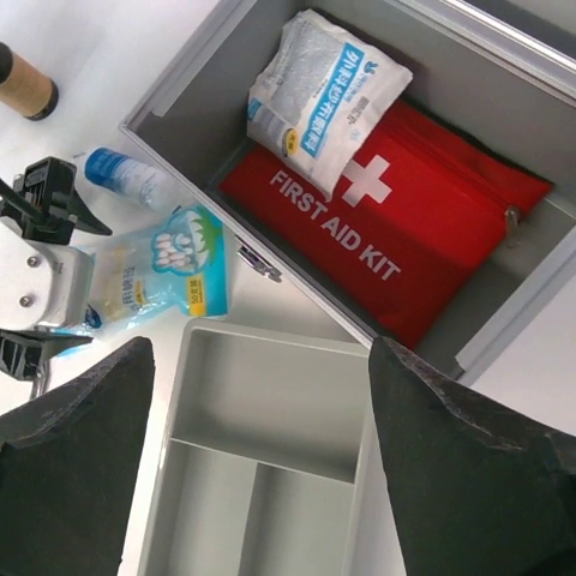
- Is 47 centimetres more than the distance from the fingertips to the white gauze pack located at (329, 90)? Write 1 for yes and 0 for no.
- 1
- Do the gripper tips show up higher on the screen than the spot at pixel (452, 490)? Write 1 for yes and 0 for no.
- 1
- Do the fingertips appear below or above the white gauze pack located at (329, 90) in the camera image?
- below
